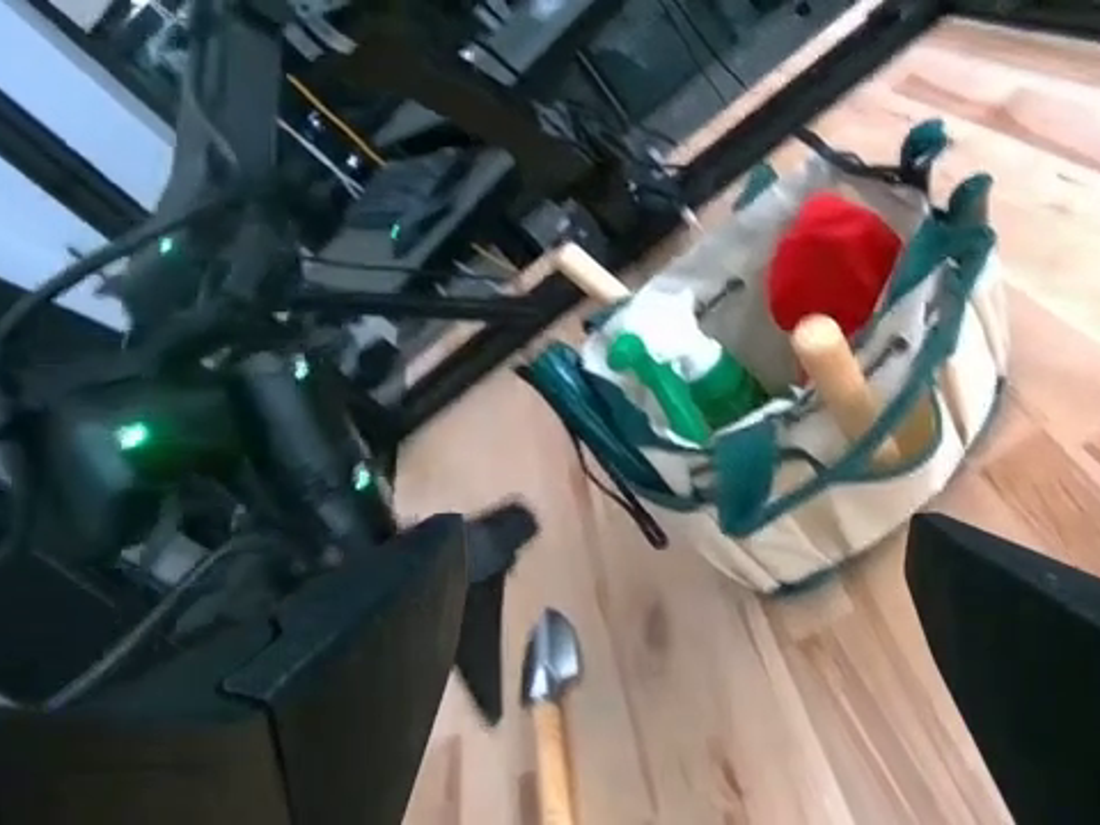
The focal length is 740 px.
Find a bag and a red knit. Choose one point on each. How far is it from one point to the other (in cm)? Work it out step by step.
Bag: at (782, 496), depth ~ 28.5 cm
Red knit: at (837, 250), depth ~ 30.6 cm
Difference across the image ~ 10.3 cm
Depth difference = 30.6 - 28.5 = 2.1 cm
Total distance = sqrt(difference across the image**2 + depth difference**2) = sqrt(10.3**2 + 2.1**2) = 10.5 cm
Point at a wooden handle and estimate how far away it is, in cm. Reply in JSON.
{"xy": [553, 757], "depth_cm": 41.9}
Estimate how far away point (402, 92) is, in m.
0.56
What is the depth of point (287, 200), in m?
0.38
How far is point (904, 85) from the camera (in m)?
0.67
